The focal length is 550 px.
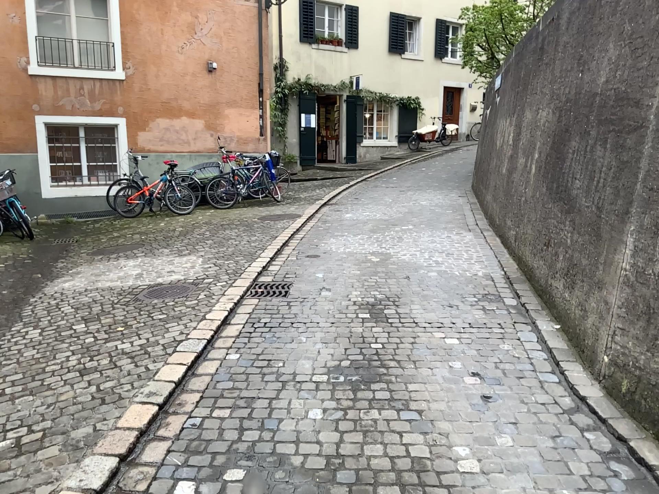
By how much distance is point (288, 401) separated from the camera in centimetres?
297

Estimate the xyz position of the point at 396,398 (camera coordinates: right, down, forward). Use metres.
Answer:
(0.39, 0.82, 2.96)

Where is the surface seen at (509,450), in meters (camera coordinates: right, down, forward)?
(0.85, 0.93, 2.50)

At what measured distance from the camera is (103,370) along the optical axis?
3.35 meters

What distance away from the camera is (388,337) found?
3803 mm

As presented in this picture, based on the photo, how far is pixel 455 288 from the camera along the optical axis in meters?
4.86

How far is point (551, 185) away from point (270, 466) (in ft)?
11.2

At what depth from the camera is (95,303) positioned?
483 centimetres

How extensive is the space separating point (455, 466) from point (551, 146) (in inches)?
131

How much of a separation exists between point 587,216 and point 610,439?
156 cm

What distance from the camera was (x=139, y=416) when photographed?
2.76m

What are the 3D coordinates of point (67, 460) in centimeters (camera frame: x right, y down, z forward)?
(-113, 94, 241)

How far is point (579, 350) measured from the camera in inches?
134

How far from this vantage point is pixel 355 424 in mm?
2725

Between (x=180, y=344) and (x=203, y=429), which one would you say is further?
(x=180, y=344)

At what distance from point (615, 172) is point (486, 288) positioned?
73.4 inches

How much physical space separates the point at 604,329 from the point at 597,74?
5.89ft

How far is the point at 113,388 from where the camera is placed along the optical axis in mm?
3084

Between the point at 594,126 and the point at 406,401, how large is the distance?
7.40ft
